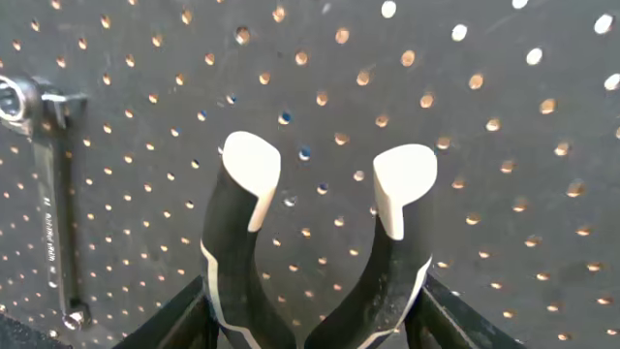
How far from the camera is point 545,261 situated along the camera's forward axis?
0.440 ft

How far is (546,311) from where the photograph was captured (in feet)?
0.469

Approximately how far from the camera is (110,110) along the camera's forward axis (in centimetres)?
15.8

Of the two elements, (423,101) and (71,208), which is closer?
(423,101)

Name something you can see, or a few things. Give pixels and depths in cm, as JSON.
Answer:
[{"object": "black pegboard", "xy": [483, 125], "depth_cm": 12.0}, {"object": "silver wrench", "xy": [48, 205], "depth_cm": 19.5}]

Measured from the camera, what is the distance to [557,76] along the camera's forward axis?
108mm

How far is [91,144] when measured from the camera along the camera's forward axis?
0.559 feet

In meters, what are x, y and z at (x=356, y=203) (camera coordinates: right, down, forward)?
(0.024, 0.013, 0.146)

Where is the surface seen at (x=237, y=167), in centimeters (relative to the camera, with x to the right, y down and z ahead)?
(-1.4, -0.2, 6.7)

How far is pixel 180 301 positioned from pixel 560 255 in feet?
0.490

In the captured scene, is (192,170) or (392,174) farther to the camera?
(192,170)

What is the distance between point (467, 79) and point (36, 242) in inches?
11.26

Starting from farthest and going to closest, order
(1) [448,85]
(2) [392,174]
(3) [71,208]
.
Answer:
(3) [71,208] → (1) [448,85] → (2) [392,174]

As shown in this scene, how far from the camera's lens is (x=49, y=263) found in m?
0.228

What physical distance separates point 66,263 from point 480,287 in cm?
25.8

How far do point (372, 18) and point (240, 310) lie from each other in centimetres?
10.7

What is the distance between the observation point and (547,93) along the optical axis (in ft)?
0.364

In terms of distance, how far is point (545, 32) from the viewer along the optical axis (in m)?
0.104
